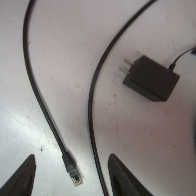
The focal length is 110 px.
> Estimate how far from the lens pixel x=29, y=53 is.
15 centimetres.
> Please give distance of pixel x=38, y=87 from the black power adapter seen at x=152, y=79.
15 centimetres.
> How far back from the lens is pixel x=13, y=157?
14 centimetres.
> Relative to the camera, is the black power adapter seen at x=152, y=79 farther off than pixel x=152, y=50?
No.
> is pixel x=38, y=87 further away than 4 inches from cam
Yes.
